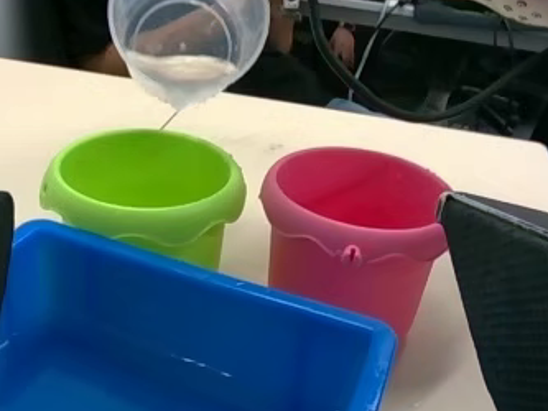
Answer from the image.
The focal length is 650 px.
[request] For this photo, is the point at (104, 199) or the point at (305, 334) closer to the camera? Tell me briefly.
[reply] The point at (305, 334) is in front.
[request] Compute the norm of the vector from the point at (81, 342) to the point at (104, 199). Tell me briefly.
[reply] It comes to 10.2 centimeters.
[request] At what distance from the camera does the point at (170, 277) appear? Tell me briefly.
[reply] 31.3 centimeters.
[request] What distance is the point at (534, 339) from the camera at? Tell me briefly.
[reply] The camera is 8.0 centimeters from the point at (534, 339).
